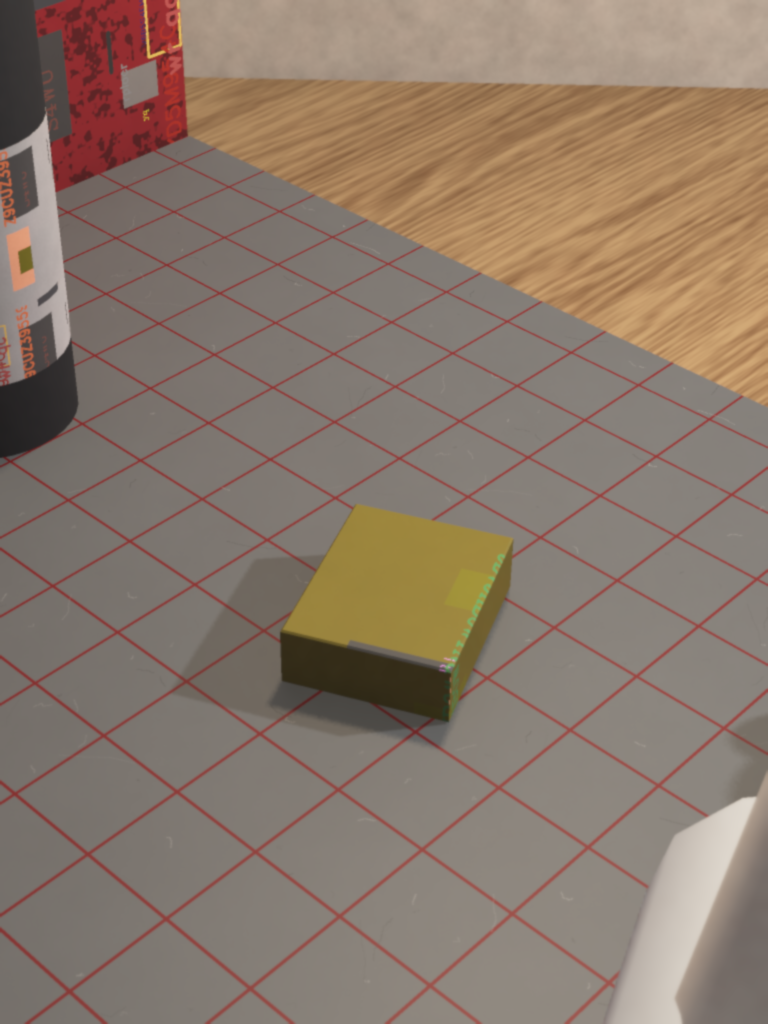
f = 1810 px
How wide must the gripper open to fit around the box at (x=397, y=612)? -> About 0.077 meters
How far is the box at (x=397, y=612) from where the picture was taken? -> About 0.731 meters
